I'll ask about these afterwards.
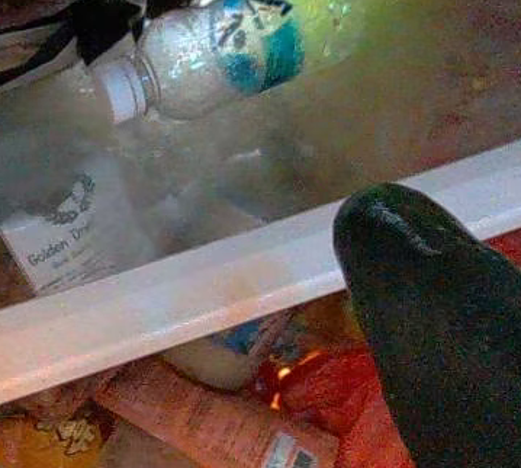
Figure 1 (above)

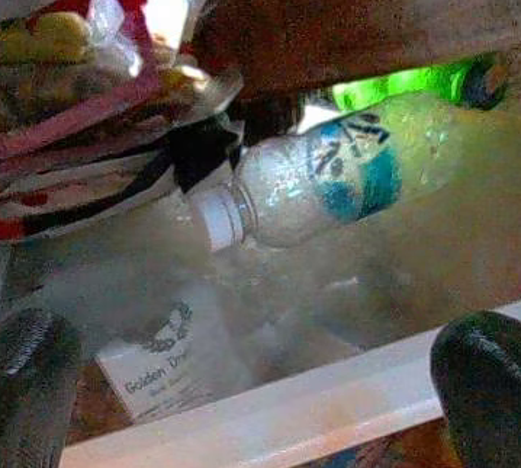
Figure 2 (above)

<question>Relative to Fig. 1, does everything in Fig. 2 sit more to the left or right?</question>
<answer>right</answer>
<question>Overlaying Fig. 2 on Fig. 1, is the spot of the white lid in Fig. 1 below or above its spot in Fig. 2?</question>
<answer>above</answer>
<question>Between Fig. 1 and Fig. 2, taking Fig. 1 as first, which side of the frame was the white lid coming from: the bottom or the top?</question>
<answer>the top</answer>
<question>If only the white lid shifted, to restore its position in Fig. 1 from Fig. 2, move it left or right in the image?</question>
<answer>left</answer>
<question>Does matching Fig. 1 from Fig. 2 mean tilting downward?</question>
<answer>yes</answer>
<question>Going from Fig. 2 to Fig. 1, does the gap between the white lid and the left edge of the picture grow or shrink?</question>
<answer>shrink</answer>
